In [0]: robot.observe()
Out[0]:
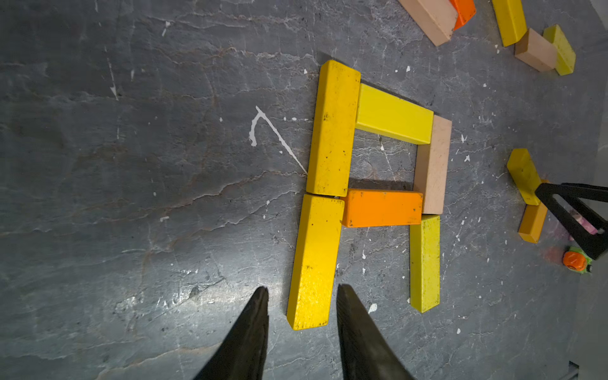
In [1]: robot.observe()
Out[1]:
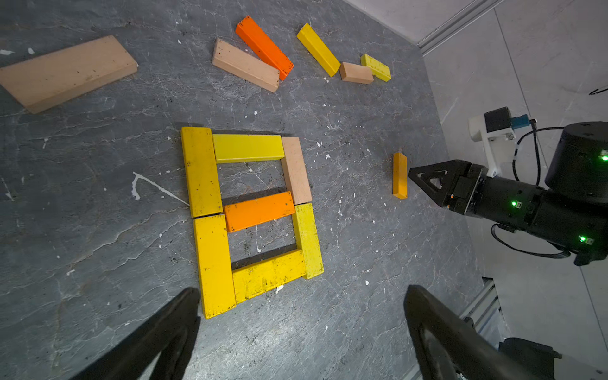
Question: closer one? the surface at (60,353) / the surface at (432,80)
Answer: the surface at (60,353)

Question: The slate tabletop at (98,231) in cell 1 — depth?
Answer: 18.1 cm

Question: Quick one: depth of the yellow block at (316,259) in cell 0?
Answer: 15.4 cm

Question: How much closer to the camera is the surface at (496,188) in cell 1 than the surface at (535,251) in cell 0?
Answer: 8.2 cm

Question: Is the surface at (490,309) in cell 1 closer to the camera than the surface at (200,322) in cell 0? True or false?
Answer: false

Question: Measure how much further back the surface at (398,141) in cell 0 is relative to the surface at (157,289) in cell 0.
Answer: 7.7 cm

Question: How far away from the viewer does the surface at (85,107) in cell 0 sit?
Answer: 10.7 cm

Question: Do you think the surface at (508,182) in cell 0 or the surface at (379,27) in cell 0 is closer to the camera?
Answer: the surface at (379,27) in cell 0

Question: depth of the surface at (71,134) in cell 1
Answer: 18.4 cm

